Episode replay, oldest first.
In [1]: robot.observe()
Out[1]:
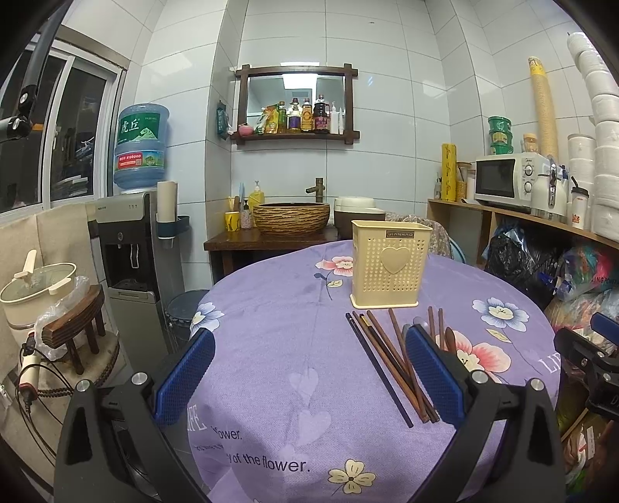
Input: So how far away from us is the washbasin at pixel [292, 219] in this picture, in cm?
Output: 100.9 centimeters
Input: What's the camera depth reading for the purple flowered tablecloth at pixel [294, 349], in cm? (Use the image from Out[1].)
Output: 31.3 centimeters
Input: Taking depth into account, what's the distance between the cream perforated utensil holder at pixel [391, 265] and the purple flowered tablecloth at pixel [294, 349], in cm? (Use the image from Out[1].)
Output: 21.4 centimeters
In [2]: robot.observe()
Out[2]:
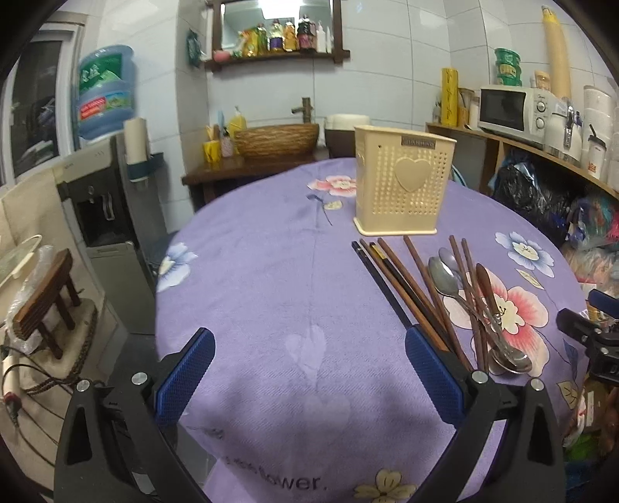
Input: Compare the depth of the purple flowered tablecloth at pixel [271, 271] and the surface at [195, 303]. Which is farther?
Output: the purple flowered tablecloth at pixel [271, 271]
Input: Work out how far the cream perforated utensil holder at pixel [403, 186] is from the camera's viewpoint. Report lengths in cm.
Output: 29.3 centimeters
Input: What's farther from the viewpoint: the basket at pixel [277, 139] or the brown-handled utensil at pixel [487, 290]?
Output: the basket
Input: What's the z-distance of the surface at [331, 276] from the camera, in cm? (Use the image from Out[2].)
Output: 26.3 centimeters
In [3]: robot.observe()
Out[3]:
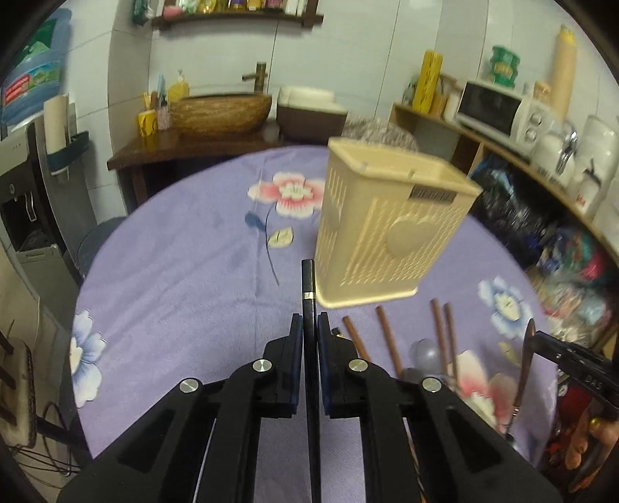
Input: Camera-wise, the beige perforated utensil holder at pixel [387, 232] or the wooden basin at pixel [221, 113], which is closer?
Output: the beige perforated utensil holder
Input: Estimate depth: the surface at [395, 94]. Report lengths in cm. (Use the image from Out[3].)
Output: 101.3 centimeters
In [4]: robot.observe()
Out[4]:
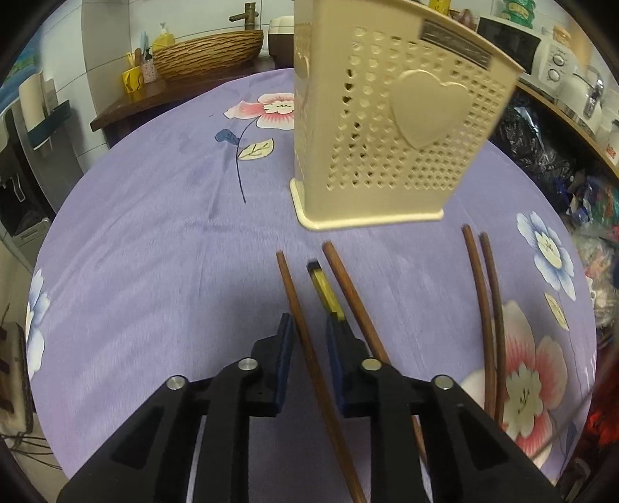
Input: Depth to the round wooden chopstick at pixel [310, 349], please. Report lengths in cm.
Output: 12.0 centimeters
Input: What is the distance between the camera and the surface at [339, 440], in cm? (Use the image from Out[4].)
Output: 9.3 centimeters
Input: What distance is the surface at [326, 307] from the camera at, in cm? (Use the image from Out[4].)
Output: 13.4 centimeters
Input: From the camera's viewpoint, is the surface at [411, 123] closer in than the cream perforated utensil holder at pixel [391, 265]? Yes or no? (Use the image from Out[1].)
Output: no
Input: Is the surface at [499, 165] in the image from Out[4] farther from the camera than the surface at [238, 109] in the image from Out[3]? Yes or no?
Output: no
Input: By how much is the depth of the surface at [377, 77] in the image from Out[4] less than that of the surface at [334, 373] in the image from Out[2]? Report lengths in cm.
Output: 8.5 centimeters
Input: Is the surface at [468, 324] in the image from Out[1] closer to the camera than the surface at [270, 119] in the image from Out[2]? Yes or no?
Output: yes
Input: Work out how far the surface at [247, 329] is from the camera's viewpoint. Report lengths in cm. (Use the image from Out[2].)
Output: 20.2 centimeters
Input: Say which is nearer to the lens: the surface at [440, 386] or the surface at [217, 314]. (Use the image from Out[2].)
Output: the surface at [440, 386]
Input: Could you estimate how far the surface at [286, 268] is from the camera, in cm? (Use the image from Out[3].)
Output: 27.4 centimeters
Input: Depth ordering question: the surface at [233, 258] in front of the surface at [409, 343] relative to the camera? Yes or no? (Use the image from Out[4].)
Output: no
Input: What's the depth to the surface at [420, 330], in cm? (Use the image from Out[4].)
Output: 13.0 centimeters
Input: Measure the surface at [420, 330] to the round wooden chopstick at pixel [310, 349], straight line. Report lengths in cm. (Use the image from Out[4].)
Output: 6.8 centimeters
